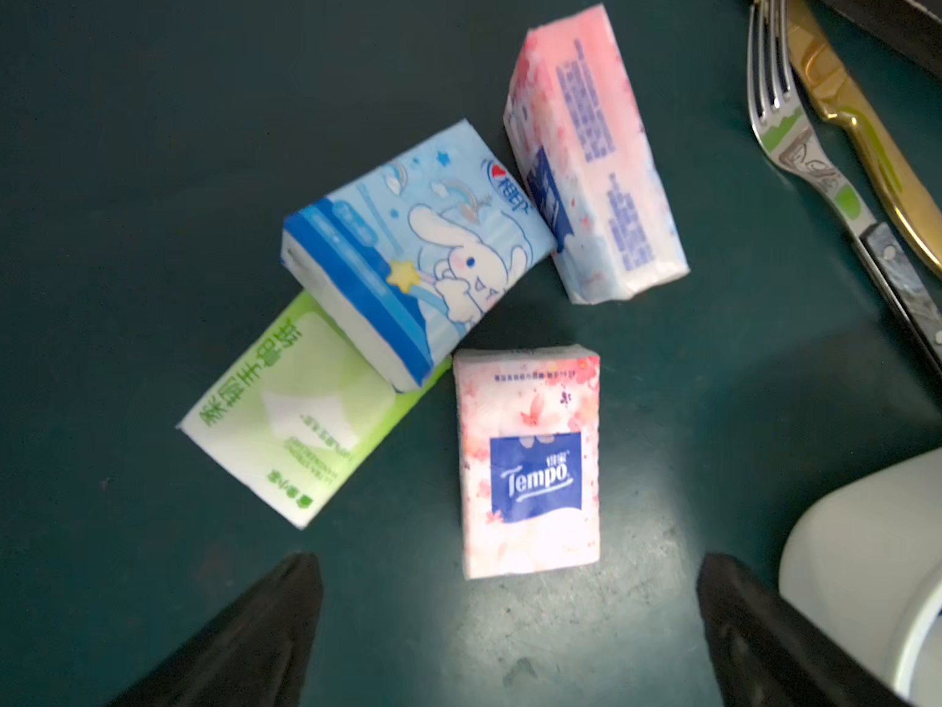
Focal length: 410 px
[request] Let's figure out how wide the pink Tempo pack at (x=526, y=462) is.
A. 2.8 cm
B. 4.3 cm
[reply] B
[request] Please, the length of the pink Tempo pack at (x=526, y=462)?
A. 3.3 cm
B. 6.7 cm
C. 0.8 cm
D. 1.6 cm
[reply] B
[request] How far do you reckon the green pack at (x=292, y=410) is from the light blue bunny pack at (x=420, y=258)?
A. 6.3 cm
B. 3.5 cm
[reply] A
